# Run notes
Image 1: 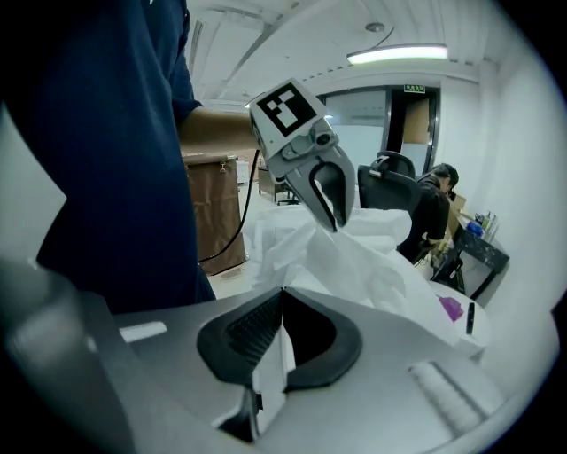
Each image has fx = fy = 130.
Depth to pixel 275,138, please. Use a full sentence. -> Seen from the camera, pixel 275,138 lies at a depth of 133mm.
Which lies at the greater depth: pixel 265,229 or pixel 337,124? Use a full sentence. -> Depth comparison of pixel 265,229 and pixel 337,124: the farther is pixel 337,124.
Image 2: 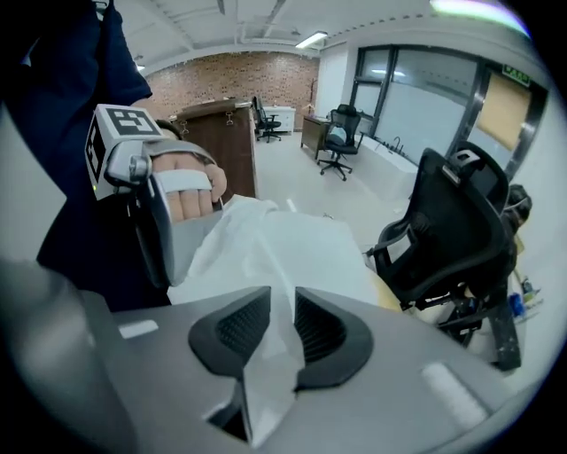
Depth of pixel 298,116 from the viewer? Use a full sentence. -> Looking through the camera, pixel 298,116 is about 3509mm away.
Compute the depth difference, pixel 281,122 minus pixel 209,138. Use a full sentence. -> Measured from the camera, pixel 281,122 sits behind pixel 209,138 by 2703mm.
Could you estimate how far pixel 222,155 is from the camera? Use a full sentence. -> Measured from the camera, pixel 222,155 is 648mm away.
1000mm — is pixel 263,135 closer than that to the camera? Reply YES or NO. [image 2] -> NO.
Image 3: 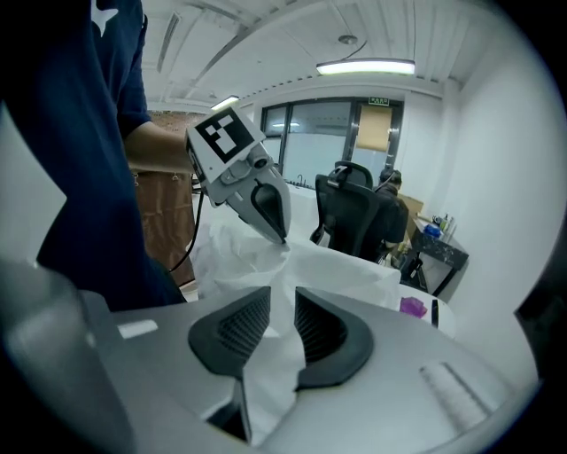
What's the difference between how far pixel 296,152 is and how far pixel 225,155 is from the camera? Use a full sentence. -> The camera's distance to pixel 296,152 is greater than its distance to pixel 225,155 by 2912mm.
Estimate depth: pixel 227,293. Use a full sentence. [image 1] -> The range from the camera to pixel 227,293 is 1019mm.
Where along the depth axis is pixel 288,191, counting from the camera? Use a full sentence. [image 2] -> The range from the camera to pixel 288,191 is 1815mm.
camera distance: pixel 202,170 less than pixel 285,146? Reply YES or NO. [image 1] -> NO.
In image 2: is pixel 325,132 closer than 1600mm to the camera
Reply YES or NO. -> NO.
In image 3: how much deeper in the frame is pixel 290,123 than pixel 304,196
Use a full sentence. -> Compared with pixel 304,196, pixel 290,123 is farther from the lens by 582mm.
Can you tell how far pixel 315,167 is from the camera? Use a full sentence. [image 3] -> As far as I can tell, pixel 315,167 is 2822mm from the camera.
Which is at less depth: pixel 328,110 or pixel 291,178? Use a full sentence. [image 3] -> Looking at pixel 328,110 and pixel 291,178, what sits nearer the lens is pixel 328,110.
